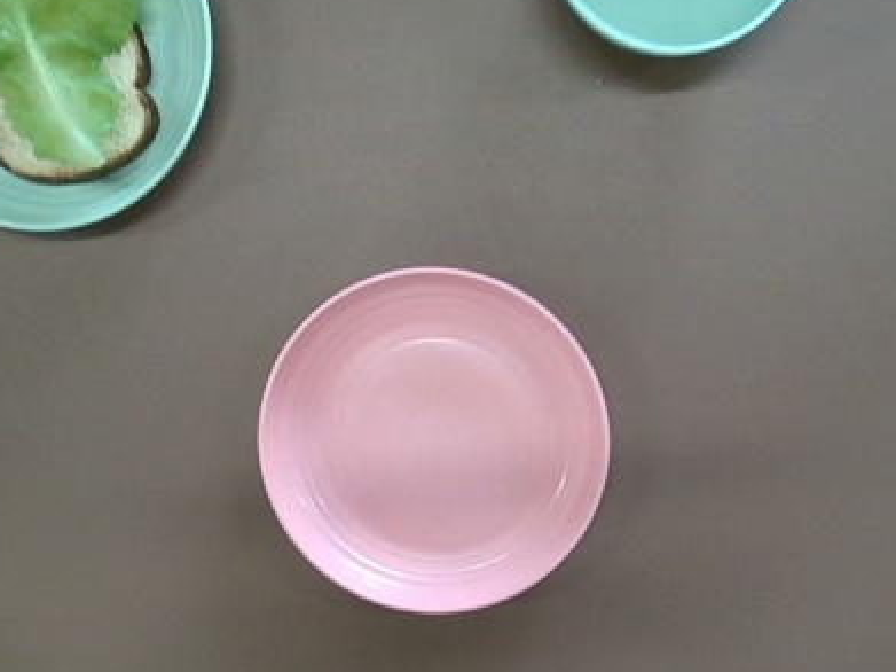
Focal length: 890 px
1. Estimate the pink plate's real width, not how big it looks in the image.
1. 0.36 metres
2. 0.67 metres
3. 0.20 metres
3
